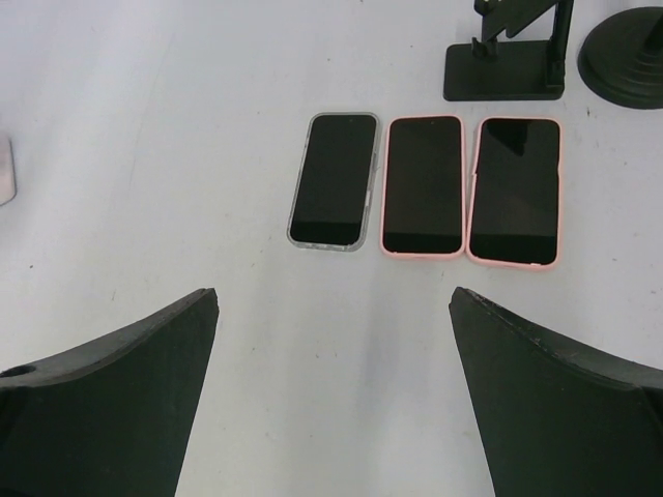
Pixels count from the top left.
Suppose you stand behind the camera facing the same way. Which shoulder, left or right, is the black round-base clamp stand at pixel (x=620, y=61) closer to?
right

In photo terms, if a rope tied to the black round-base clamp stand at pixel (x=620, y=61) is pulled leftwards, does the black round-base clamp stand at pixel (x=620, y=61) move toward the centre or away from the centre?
toward the centre

